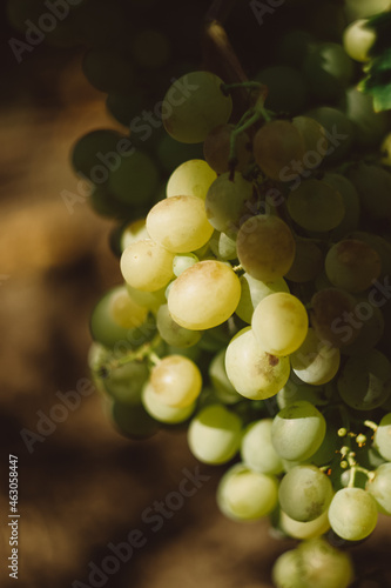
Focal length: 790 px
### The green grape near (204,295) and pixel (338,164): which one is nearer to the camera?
green grape near (204,295)

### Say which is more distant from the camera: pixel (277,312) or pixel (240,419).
pixel (240,419)

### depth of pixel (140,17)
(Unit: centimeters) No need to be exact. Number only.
24

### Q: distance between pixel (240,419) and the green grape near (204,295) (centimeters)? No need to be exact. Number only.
7

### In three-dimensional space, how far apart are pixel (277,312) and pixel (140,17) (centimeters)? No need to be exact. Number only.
11

